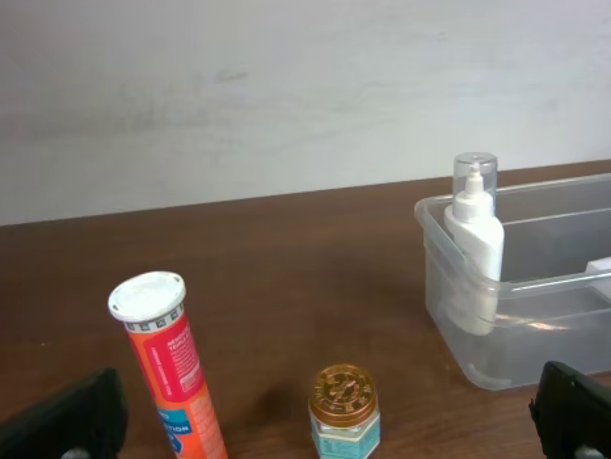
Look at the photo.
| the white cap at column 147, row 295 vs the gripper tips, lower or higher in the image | higher |
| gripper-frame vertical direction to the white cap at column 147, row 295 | down |
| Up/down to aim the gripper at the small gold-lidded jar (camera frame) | down |
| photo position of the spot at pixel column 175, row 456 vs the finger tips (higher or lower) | lower |
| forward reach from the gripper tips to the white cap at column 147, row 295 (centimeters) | 9.4 |
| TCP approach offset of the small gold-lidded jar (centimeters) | 10.5 |
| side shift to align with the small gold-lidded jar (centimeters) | 0.6 right |
